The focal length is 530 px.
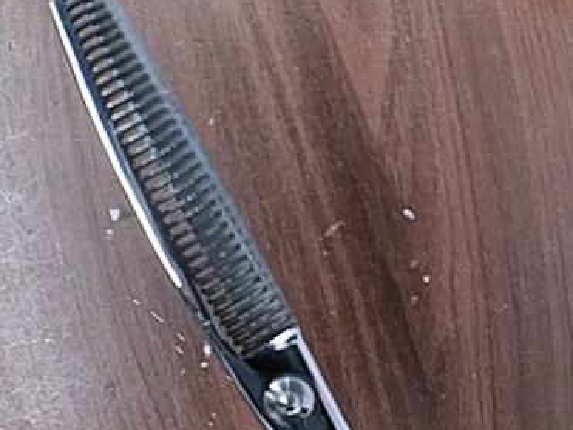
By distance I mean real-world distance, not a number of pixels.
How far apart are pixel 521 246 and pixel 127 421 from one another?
0.143 metres

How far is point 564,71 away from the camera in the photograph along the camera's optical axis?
0.172 metres

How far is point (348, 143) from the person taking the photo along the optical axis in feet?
0.525

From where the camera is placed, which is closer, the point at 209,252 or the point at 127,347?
the point at 209,252

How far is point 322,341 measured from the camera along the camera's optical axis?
0.159 meters

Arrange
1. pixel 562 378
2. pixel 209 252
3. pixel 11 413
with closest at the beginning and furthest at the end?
pixel 209 252, pixel 11 413, pixel 562 378

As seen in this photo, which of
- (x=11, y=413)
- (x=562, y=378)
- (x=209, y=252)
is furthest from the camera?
(x=562, y=378)

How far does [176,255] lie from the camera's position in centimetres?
7.1

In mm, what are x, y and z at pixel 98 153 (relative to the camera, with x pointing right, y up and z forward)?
(-56, 19, 150)

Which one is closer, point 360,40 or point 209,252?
point 209,252

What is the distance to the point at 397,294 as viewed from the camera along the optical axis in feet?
0.532

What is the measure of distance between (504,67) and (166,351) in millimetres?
147

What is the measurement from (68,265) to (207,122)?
5.9cm

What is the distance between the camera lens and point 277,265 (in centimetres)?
15.7

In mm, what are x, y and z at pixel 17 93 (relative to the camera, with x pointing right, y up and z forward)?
(-83, 39, 146)

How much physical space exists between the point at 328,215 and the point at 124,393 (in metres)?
0.084

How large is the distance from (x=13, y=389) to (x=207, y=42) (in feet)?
0.406

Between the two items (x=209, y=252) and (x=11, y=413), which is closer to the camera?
(x=209, y=252)

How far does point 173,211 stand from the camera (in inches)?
2.77

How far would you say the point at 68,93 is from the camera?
0.486 feet

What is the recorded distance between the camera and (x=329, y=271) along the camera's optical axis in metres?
0.159

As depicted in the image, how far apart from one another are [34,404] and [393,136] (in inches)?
5.60

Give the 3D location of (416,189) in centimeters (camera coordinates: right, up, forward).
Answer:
(4.1, 0.8, 16.3)
